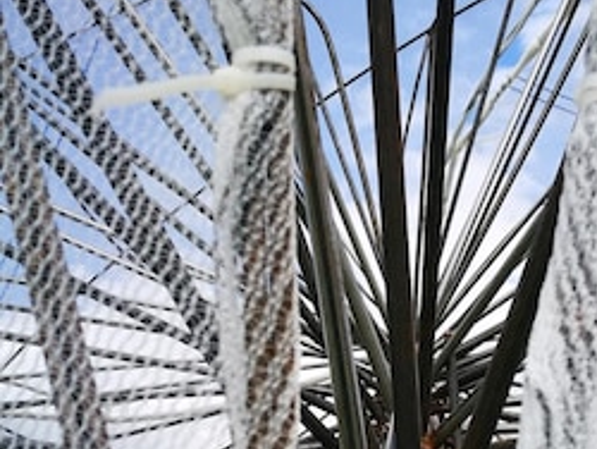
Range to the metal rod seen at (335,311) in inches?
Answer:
About 39.3 in.
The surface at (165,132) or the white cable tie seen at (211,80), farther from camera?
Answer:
The surface at (165,132).
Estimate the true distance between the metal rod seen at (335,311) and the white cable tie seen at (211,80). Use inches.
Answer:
About 14.3 in.
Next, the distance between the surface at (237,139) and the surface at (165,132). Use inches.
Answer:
About 12.4 in.
